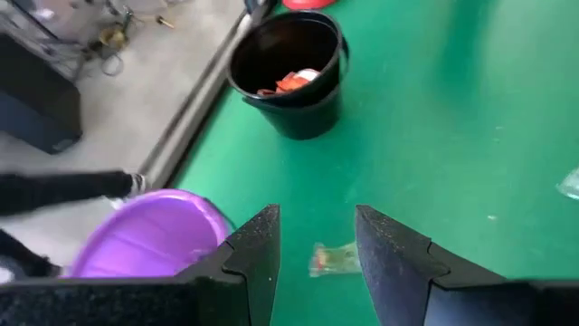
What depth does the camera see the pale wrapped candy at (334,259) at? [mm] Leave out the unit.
330

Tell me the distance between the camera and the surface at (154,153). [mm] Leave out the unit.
1753

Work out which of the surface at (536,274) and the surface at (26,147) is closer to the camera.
surface at (536,274)

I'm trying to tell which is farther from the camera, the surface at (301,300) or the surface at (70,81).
surface at (70,81)

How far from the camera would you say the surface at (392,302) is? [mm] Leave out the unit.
76

